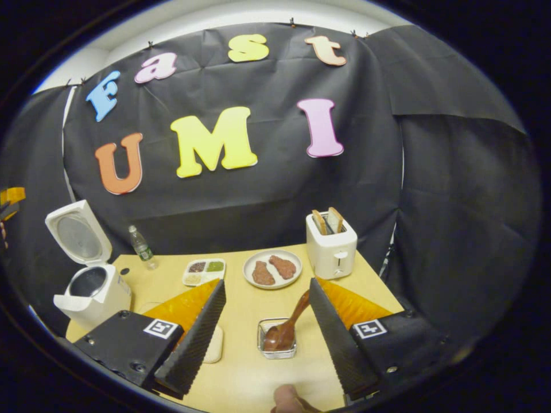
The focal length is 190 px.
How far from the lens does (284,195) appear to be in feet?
2.64

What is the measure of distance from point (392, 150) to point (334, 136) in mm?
349

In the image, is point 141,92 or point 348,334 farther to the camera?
point 141,92

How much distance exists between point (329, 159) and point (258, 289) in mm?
665

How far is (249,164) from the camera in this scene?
2.501 ft

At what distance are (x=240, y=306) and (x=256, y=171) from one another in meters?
0.59

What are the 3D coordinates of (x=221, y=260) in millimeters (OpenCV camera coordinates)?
(-211, 242, 678)

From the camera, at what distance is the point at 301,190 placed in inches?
31.89

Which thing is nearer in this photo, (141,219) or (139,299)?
(139,299)

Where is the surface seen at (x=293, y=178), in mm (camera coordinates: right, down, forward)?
(76, -139, 790)

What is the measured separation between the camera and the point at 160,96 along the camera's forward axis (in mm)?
570

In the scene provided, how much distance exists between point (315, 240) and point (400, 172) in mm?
730

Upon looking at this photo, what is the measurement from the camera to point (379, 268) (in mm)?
1071

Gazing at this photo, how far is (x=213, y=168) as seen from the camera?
0.74 meters

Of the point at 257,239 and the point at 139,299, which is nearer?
the point at 139,299

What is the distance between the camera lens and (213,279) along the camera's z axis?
0.57 meters

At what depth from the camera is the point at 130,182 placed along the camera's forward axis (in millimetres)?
656
